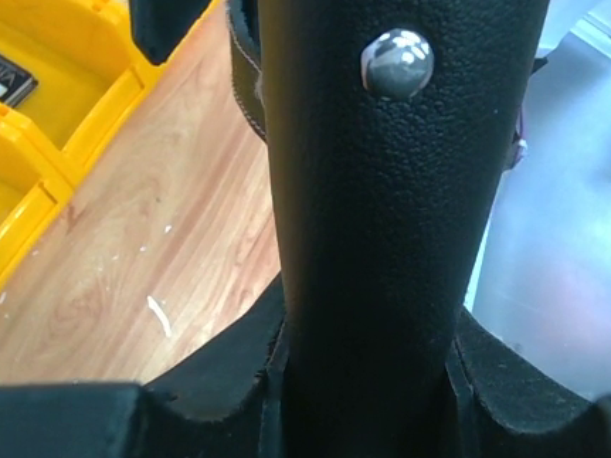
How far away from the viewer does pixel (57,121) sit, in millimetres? Roughly 511 mm.
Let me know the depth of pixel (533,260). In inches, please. Around 25.0 in.
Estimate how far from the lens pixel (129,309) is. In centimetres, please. 48.1 cm.
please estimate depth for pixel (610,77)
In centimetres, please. Looks like 80.9 cm.
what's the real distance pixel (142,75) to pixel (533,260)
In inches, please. 16.8 in or so.
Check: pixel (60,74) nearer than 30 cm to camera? no
